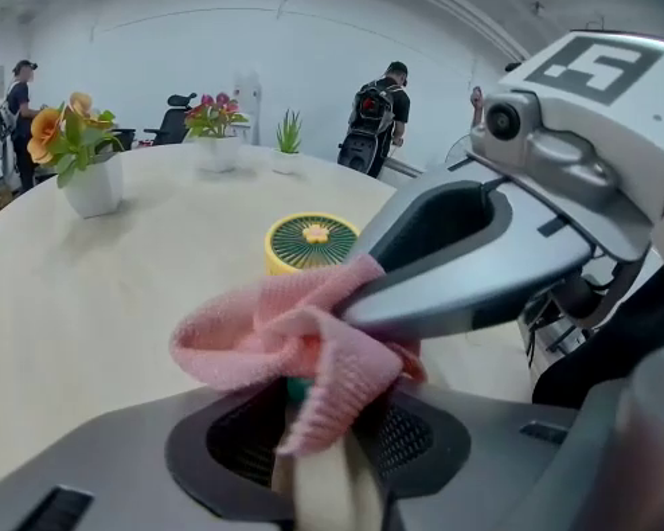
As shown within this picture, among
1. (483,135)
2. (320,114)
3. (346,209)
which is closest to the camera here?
(483,135)

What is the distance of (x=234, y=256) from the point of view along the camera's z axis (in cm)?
18.3

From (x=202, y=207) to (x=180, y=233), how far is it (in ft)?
0.218

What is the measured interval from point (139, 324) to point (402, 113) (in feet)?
6.912

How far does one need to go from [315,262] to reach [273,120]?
2764 millimetres

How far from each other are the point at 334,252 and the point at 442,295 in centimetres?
7.8

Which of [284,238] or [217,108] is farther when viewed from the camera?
[217,108]

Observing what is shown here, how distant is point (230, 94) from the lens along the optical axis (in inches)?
70.30

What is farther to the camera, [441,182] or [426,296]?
[441,182]

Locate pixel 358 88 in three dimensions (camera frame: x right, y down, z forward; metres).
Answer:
(0.355, -2.152, 2.037)

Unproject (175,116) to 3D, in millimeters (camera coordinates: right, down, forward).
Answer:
(-1520, -1521, 1433)

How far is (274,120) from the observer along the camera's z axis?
213.8 centimetres

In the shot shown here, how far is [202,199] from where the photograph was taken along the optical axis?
25.3 centimetres

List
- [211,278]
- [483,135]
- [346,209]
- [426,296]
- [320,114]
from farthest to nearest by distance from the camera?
[320,114], [346,209], [211,278], [483,135], [426,296]

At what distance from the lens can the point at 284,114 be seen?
2.117 m

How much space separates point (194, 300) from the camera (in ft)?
0.436

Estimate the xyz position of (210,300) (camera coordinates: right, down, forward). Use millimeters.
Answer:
(-90, 26, 135)

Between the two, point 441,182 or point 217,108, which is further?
point 217,108

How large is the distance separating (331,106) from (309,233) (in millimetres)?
2761

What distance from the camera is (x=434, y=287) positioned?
0.292ft

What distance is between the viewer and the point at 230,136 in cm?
33.5

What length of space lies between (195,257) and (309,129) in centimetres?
271.1

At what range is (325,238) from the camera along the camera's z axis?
0.493 feet
